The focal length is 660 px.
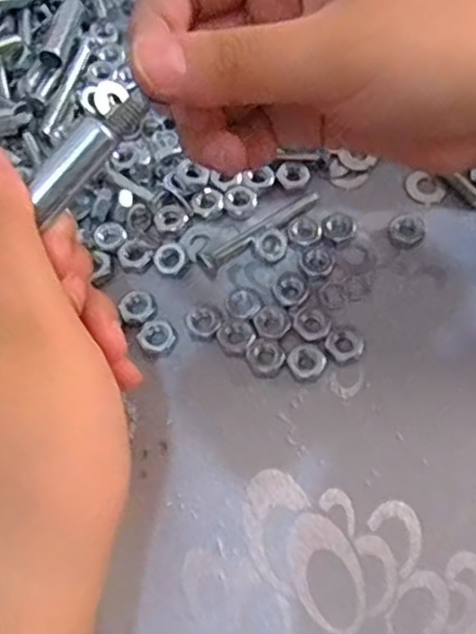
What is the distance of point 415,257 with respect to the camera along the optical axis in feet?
0.838

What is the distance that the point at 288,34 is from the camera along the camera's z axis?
0.166 metres

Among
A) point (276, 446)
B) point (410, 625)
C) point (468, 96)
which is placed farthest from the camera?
point (276, 446)

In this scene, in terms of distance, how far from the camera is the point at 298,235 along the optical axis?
0.258m

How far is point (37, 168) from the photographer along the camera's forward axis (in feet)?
0.891

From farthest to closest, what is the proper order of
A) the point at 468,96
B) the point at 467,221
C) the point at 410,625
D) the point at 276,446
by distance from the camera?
the point at 467,221 > the point at 276,446 > the point at 410,625 > the point at 468,96

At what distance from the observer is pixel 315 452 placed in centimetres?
22.6

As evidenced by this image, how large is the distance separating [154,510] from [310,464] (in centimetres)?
5.4

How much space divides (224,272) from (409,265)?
0.237ft

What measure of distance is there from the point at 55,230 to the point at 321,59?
0.081 m

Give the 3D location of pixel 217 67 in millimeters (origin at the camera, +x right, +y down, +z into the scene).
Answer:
(-5, -62, 163)

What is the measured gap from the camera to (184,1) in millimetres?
183

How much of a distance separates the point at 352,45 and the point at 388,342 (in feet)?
0.367

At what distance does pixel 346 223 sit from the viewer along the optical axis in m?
0.258

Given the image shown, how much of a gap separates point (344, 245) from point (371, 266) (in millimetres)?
14

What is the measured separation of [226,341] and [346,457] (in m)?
0.059

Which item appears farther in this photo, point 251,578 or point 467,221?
point 467,221

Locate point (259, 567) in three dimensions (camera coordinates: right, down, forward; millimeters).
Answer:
(7, 79, 210)

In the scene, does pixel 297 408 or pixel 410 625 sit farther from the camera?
pixel 297 408

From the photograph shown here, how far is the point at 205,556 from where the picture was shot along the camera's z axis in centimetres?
21.3

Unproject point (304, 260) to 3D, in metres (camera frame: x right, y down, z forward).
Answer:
(0.026, -0.022, 0.255)

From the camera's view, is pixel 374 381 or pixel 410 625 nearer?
pixel 410 625

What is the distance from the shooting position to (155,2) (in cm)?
18.0
